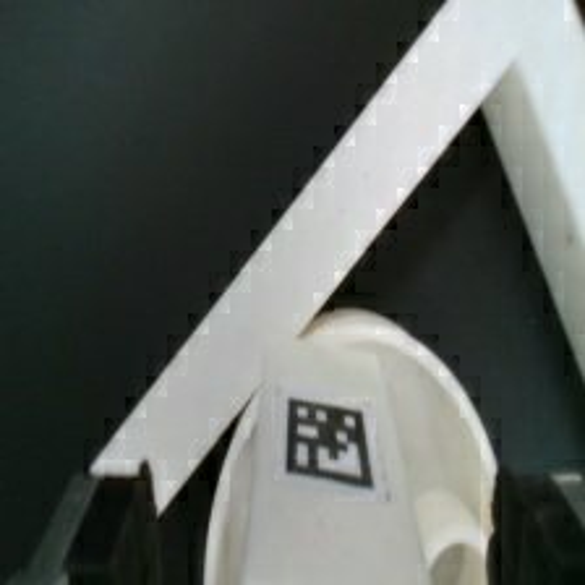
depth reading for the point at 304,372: 0.117 m
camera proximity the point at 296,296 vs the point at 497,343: the point at 296,296
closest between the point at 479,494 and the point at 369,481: the point at 369,481
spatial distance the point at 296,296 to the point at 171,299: 0.058 m
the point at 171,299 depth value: 0.159 m
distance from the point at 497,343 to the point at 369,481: 0.091 m
